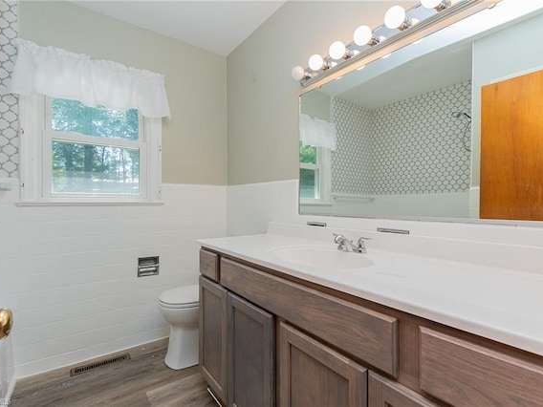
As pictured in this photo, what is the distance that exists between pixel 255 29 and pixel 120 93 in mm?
1123

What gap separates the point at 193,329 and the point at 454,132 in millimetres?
1879

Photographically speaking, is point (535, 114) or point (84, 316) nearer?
point (535, 114)

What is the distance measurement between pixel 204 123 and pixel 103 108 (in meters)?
0.76

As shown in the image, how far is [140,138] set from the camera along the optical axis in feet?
7.06

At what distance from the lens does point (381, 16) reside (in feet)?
4.18

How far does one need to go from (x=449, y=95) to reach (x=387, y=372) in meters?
1.04

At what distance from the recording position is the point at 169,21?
6.71 ft

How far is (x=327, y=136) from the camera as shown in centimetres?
159

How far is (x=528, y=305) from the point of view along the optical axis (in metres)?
0.57

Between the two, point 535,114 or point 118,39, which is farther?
point 118,39

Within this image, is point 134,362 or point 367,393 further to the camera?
point 134,362

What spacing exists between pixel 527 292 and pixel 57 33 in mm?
2691

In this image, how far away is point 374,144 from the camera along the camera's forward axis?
1.38 metres

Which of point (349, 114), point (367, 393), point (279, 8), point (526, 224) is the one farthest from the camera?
point (279, 8)

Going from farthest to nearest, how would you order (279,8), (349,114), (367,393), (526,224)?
1. (279,8)
2. (349,114)
3. (526,224)
4. (367,393)

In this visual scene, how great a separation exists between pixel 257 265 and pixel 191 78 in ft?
6.30

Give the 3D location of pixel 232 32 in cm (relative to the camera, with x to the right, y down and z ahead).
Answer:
(-31, -136, 217)

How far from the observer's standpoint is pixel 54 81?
1739 mm

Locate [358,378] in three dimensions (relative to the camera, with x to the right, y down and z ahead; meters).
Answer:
(0.23, 0.46, 0.71)

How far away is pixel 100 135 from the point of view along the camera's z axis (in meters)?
2.00

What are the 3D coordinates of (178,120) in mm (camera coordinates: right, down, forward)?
(-778, -693, 2288)

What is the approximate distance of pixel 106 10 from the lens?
1930 millimetres
